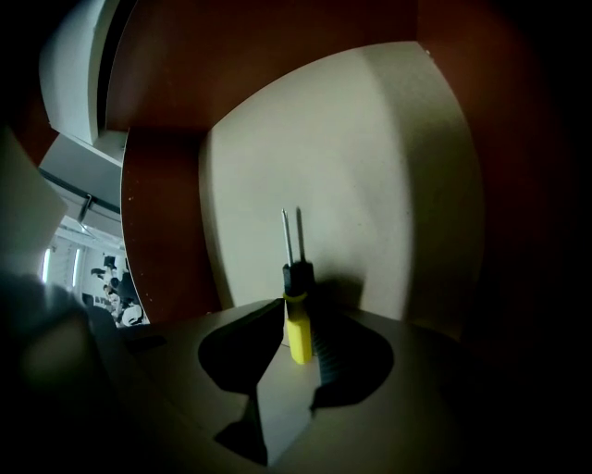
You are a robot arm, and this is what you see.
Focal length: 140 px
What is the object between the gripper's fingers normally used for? Turning screws
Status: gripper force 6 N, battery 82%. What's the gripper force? The gripper force is 6 N.
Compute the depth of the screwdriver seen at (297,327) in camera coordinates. 10.1 cm
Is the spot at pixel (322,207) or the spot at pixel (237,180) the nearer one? the spot at pixel (322,207)
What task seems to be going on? The gripper seems to be picking up or putting down a small hand tool inside a brown-walled compartment.
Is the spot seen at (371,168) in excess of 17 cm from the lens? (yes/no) no
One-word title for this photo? Screwdriver
